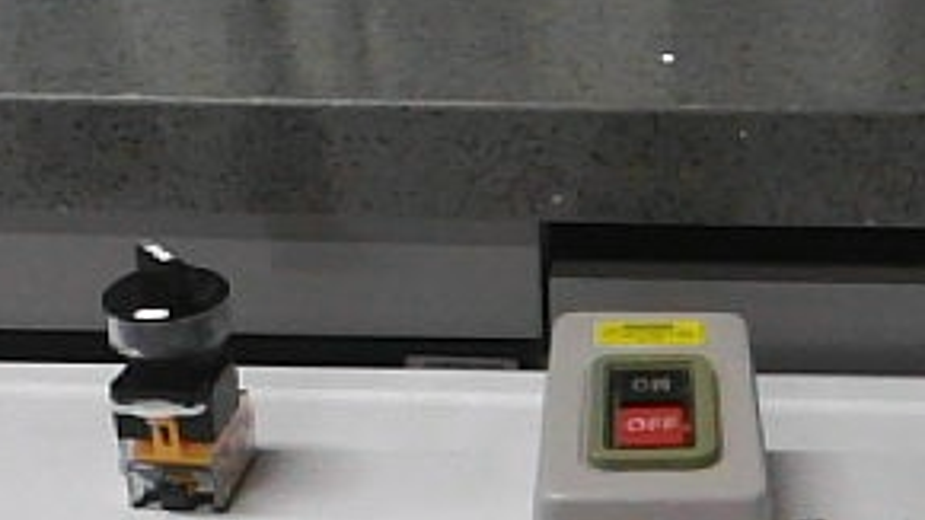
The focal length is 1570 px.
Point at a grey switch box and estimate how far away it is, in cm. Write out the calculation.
Pixel: (652, 476)
Edge pixels: (537, 483), (767, 483)
Apparent size = 767 - 537 = 230 px
Real size: about 5.5 cm
Distance from the camera = focal length * real size / apparent size = 1570 * 5.5 / 230 = 37.5 cm
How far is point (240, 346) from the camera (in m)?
0.544
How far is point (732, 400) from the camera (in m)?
0.413
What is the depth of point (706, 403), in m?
0.407
